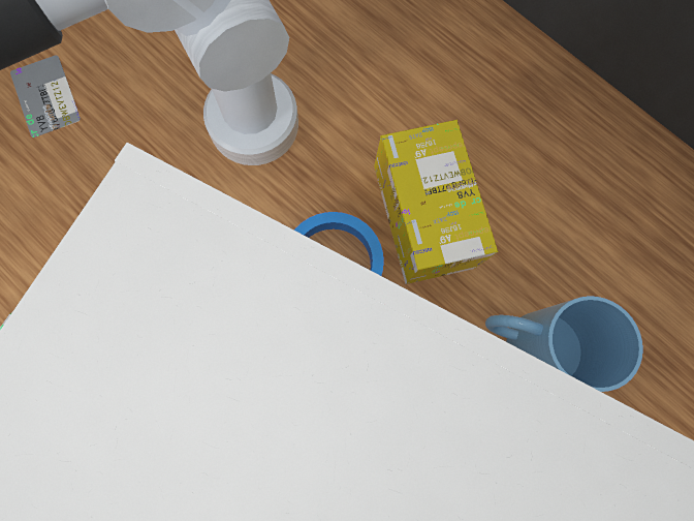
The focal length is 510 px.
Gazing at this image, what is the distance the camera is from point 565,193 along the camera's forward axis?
1.770 ft

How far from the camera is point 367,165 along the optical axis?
53.8 cm

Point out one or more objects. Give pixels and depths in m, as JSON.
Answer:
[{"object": "mug", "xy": [578, 340], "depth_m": 0.502}, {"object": "card", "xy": [44, 96], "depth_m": 0.542}, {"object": "box", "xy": [433, 202], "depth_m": 0.455}]

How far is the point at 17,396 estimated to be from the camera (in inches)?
8.25

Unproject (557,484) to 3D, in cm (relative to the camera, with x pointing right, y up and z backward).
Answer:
(8.6, -9.2, -21.0)

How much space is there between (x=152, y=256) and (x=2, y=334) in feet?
0.231

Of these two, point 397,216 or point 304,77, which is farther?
point 304,77

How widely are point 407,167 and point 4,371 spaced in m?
0.346

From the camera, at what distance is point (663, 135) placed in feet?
1.832

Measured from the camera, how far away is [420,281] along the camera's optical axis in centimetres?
51.3

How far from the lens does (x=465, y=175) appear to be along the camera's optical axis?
1.516 feet

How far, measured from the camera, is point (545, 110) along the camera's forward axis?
0.560 meters

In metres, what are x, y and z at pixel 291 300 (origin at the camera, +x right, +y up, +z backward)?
(-0.024, -0.017, -0.223)

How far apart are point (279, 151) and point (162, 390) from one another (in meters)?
0.350

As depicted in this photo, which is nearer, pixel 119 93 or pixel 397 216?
pixel 397 216

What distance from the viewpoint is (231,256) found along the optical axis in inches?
8.90

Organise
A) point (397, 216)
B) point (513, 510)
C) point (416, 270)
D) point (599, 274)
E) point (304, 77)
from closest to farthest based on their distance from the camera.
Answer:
point (513, 510) → point (416, 270) → point (397, 216) → point (599, 274) → point (304, 77)

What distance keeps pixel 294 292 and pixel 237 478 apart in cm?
8.0
